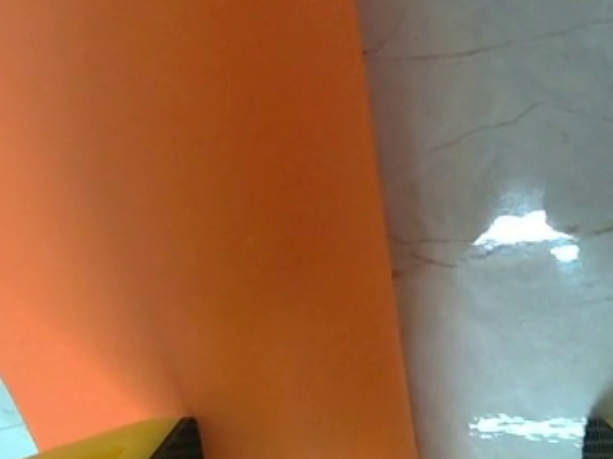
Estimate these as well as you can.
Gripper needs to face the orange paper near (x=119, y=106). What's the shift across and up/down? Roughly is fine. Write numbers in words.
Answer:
three centimetres to the left, four centimetres up
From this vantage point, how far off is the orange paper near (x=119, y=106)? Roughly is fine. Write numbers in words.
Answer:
eight centimetres
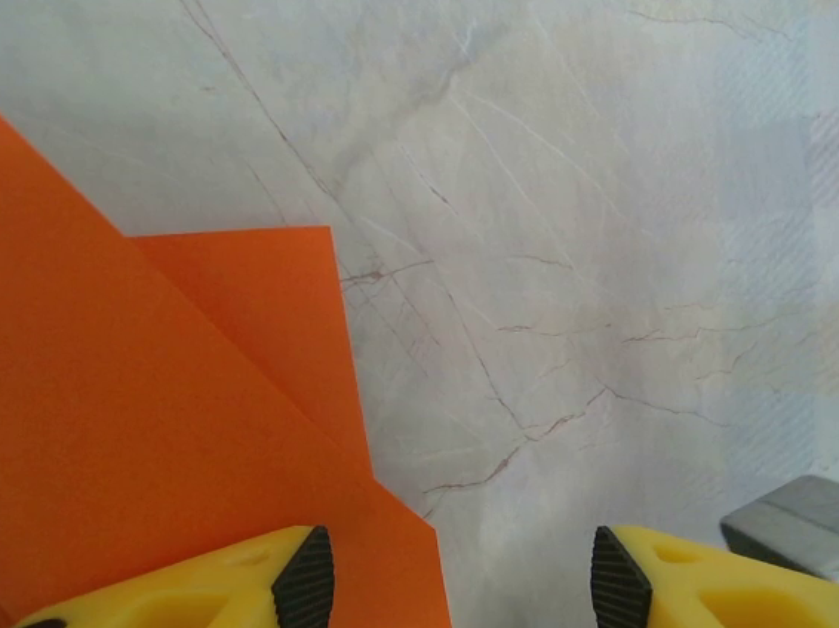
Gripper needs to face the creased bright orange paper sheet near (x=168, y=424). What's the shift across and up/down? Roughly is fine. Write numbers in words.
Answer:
four centimetres to the left, three centimetres up
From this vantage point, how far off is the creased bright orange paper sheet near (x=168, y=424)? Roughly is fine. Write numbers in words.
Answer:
seven centimetres
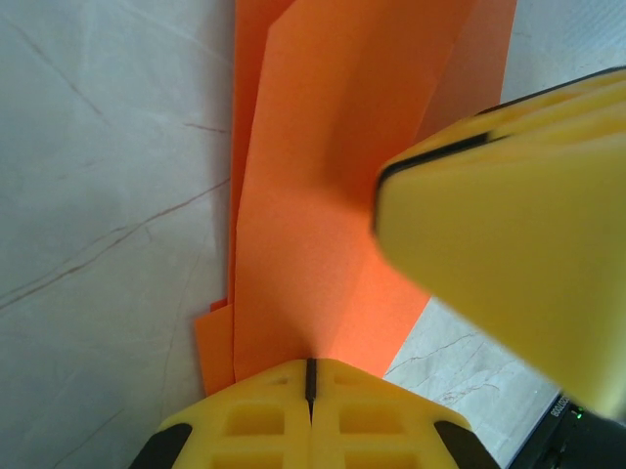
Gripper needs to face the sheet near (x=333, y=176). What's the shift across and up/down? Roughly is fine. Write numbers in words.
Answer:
zero centimetres to the right, five centimetres up
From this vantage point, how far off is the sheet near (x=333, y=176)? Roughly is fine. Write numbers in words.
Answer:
eight centimetres
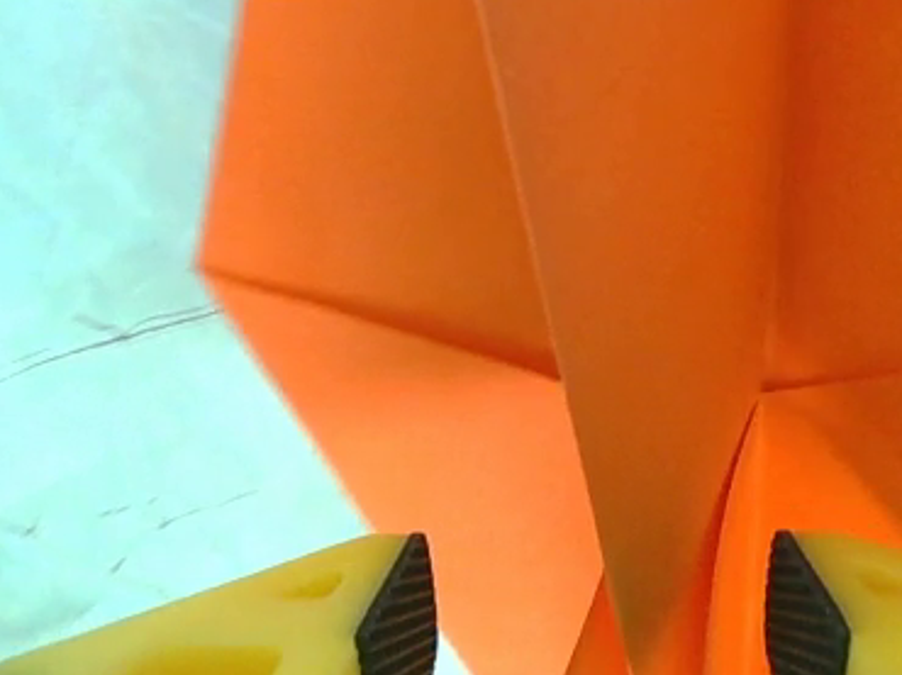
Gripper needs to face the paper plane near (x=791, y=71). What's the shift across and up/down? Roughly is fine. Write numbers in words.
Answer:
two centimetres to the right, four centimetres up
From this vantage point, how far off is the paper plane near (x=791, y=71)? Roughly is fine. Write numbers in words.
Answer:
eleven centimetres
